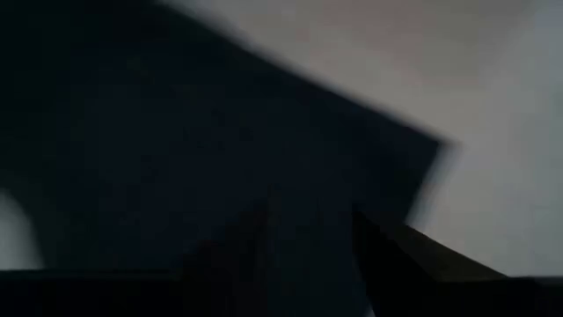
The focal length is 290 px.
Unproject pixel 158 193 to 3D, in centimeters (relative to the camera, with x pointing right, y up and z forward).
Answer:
(-7.6, -2.1, 17.4)

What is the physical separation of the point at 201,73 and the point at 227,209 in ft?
0.302

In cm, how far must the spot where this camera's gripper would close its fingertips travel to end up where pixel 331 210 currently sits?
5.5

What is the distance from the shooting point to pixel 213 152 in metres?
0.177

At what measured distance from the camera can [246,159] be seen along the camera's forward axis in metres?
0.173

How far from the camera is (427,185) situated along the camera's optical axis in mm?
158

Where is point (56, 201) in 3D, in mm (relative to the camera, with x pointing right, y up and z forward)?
(-143, -26, 179)

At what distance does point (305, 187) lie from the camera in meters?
0.165

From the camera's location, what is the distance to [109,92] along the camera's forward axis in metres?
0.194

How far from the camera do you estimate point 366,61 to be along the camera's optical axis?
0.588ft

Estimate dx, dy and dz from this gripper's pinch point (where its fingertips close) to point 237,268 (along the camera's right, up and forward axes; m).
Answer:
(-0.020, -0.004, -0.050)

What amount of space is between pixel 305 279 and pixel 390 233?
9.1 centimetres

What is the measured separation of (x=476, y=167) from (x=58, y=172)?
0.838 feet

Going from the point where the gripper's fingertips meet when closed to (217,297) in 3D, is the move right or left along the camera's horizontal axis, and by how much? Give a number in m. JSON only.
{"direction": "left", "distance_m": 0.021}

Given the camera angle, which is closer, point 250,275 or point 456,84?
point 250,275

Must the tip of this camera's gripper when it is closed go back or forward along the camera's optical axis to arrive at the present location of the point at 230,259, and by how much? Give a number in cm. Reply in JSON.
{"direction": "back", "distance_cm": 4.8}

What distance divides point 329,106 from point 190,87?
0.092 metres

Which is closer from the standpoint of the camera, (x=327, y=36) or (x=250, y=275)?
(x=250, y=275)

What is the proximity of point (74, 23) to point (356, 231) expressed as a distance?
0.248 m

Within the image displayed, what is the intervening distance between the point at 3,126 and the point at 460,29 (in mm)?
309

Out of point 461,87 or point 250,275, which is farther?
point 461,87

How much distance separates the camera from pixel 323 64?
0.182 metres

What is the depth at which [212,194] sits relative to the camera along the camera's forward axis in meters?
0.171

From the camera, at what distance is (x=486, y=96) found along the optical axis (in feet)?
0.544

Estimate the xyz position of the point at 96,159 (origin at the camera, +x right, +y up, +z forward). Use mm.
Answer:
(-121, 0, 184)
